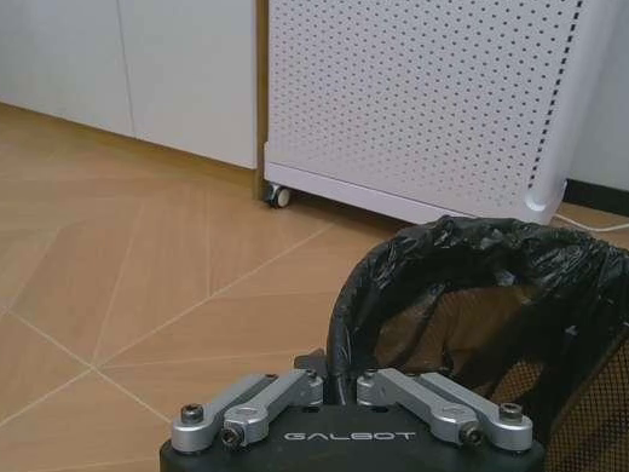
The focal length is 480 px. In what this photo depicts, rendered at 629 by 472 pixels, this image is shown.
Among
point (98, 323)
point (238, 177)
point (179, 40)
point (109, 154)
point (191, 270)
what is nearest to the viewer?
point (98, 323)

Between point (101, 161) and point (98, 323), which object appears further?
point (101, 161)

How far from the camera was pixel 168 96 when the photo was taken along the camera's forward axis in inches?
43.54

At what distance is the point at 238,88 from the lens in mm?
986

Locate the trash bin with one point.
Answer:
(606, 369)

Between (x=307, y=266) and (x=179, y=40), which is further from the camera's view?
(x=179, y=40)

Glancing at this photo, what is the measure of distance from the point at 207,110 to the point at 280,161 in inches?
8.26

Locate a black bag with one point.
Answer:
[490, 255]

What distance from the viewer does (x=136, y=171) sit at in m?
1.21

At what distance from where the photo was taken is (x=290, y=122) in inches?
37.49

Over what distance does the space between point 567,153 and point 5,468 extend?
2.888 feet

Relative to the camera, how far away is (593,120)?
1.09 m

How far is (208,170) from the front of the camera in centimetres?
122.1

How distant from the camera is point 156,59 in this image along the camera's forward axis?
42.78 inches

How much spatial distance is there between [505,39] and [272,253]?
1.630ft

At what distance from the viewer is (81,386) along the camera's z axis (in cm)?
54.2

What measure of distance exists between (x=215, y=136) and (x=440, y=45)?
530 millimetres

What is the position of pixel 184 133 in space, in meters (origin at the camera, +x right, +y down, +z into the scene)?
(-0.304, -0.238, 1.118)

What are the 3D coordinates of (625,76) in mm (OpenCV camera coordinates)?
(665, -340, 1029)
